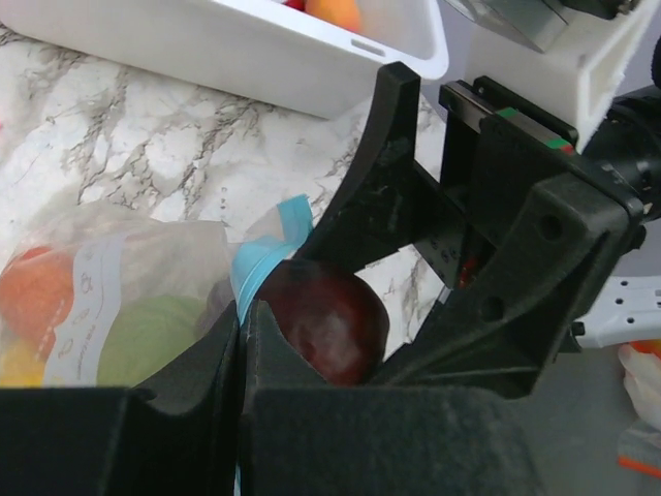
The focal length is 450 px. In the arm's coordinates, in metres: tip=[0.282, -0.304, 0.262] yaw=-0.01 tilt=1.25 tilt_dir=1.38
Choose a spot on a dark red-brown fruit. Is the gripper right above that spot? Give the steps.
Dark red-brown fruit: at (328, 309)
Where the gripper would land: (107, 366)
Offset right in the image ≈ 0.045 m
Offset up in the image ≈ 0.007 m
Image right, in the arm's axes = (cos(yaw), sin(yaw)) = (cos(-0.01), sin(-0.01)) = (1.000, -0.010)
Image up, in the arm's axes = (-sin(yaw), cos(yaw)) = (0.010, 1.000)
Move = offset right × image right + offset up × image up = 0.045 × (1.000, -0.010) + 0.007 × (0.010, 1.000) = (0.045, 0.007) m
Target = tip + move = (0.282, -0.304) + (0.045, 0.007) = (0.327, -0.297) m
Length of the move = √(0.045² + 0.007²) = 0.046 m
Lined up (within 0.02 m)? 0.046 ≥ 0.02, so no
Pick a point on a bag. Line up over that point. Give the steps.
Bag: at (143, 288)
Where the gripper would land: (107, 366)
Offset right in the image ≈ -0.018 m (as if seen from straight overhead; perspective puts the point's pixel right of the landing spot)
Offset up in the image ≈ 0.021 m
Image right, in the arm's axes = (cos(yaw), sin(yaw)) = (cos(-0.01), sin(-0.01)) = (1.000, -0.010)
Image up, in the arm's axes = (-sin(yaw), cos(yaw)) = (0.010, 1.000)
Move = offset right × image right + offset up × image up = -0.018 × (1.000, -0.010) + 0.021 × (0.010, 1.000) = (-0.018, 0.021) m
Target = tip + move = (0.282, -0.304) + (-0.018, 0.021) = (0.264, -0.283) m
Length of the move = √((-0.018)² + 0.021²) = 0.028 m
Lined up to begin with (within 0.02 m)? 0.028 ≥ 0.02, so no
